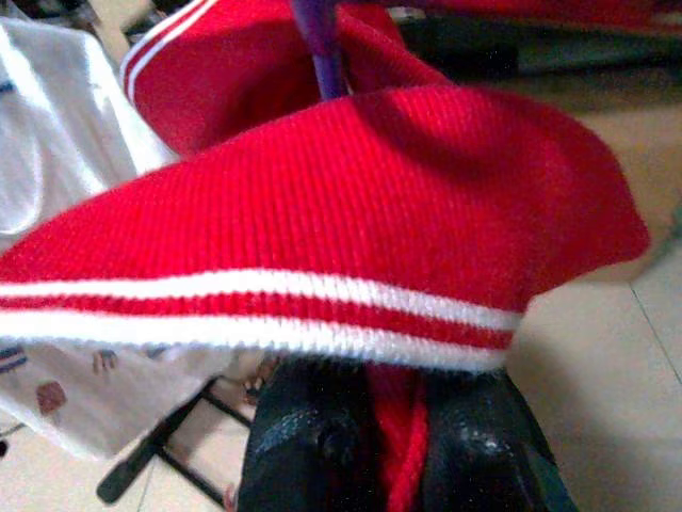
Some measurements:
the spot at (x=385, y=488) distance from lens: 0.060 m.
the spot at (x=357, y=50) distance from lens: 0.079 m.
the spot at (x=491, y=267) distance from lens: 0.058 m.
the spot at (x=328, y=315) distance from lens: 0.050 m.
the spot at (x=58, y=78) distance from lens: 0.409 m.
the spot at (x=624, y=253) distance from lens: 0.087 m.
